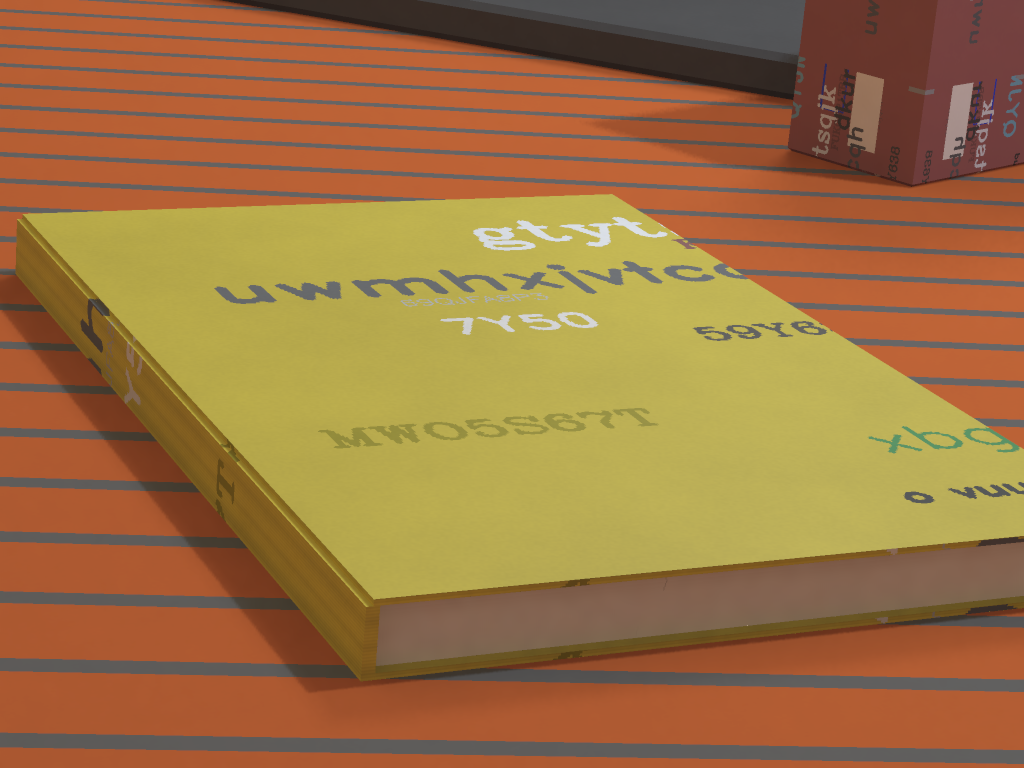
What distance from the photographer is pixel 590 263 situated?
1.694 ft

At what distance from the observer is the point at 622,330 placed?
0.48 meters

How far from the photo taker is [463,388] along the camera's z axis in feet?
1.45

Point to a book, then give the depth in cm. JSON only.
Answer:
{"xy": [528, 428], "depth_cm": 42.7}

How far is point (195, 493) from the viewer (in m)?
0.42

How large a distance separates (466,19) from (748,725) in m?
0.42

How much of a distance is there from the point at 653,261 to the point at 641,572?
154mm

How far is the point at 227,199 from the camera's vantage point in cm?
58.1

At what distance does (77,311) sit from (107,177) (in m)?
0.11

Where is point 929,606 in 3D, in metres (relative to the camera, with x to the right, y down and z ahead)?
(0.061, 0.033, 0.401)

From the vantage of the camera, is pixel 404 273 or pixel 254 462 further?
pixel 404 273

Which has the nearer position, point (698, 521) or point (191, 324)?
point (698, 521)

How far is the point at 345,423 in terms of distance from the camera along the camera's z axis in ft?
1.38

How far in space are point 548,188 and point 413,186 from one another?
3.1 centimetres

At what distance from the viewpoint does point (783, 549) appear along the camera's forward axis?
388mm

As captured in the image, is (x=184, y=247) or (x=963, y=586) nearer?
(x=963, y=586)

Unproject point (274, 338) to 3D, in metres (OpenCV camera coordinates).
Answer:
(-0.040, -0.008, 0.458)

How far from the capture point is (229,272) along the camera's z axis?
0.49m
